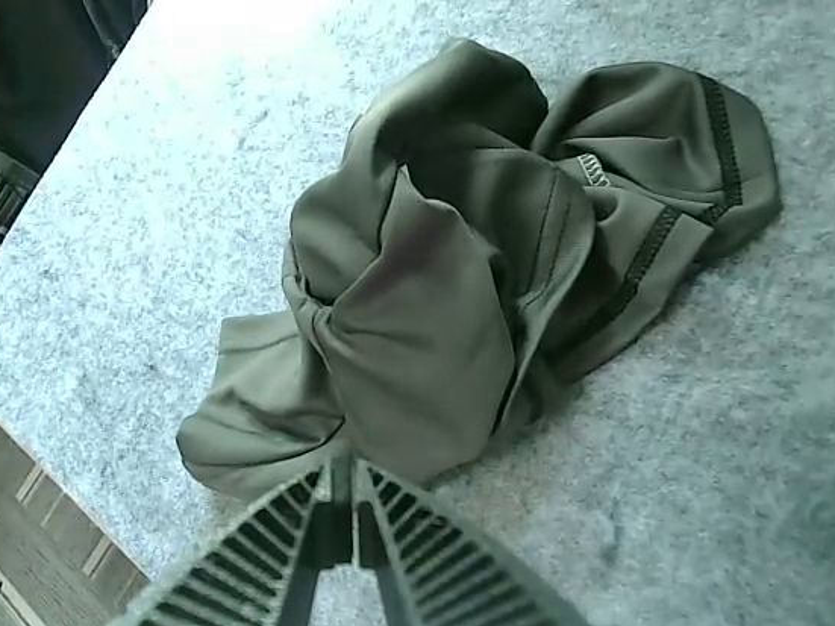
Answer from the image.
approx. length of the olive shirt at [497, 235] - 0.253m.
